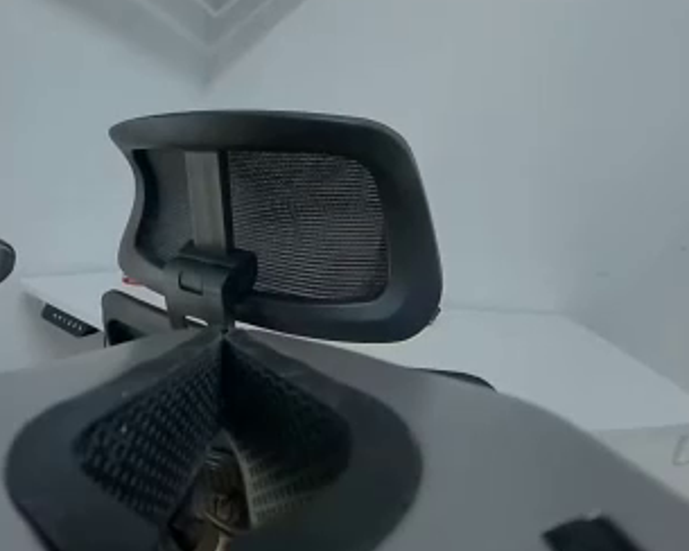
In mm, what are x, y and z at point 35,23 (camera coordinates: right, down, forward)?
(-675, -539, 408)

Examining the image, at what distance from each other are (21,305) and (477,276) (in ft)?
3.75

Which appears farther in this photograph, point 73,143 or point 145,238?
point 73,143

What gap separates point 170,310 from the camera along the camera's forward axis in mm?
256

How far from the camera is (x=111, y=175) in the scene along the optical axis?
763mm

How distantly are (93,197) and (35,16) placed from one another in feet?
1.63

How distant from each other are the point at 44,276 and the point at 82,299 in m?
0.18

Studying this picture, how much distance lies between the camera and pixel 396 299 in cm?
27.8

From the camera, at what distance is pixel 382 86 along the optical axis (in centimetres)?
95.0

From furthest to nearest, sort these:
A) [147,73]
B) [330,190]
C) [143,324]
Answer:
[147,73] → [143,324] → [330,190]

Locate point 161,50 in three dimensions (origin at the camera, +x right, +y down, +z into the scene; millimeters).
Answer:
(-571, -722, 832)

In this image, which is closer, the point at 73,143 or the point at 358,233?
the point at 358,233

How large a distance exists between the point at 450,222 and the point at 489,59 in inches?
18.93

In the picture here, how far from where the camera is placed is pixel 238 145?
0.21 meters

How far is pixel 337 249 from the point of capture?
0.906ft

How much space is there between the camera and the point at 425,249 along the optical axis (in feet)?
0.90

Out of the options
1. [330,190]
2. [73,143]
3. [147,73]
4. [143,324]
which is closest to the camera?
[330,190]

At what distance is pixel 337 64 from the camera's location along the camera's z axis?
3.171ft

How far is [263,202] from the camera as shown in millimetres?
261

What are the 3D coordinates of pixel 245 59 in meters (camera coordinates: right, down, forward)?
(-0.327, -0.774, 1.032)

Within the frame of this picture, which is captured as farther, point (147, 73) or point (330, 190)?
point (147, 73)

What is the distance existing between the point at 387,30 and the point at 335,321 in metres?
1.02

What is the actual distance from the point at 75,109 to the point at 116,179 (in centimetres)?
23.6
